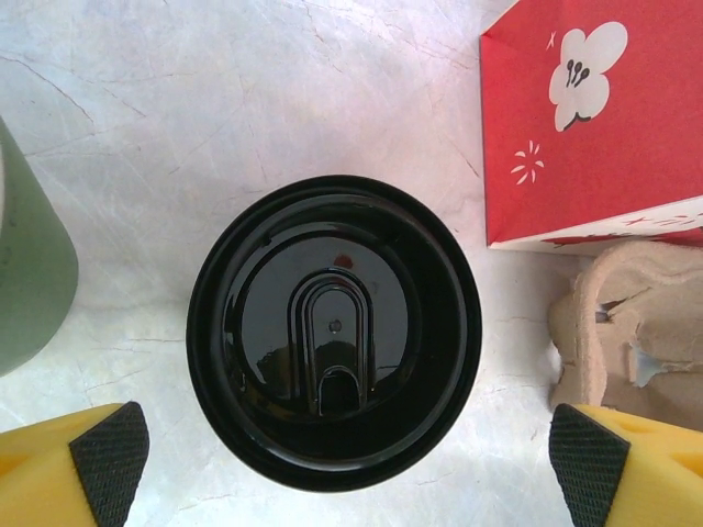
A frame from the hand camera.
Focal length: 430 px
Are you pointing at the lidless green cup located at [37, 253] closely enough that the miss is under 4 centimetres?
No.
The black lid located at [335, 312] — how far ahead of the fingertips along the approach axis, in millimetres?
Something like 50 millimetres.
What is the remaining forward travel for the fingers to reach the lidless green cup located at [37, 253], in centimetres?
Approximately 1.0 centimetres.
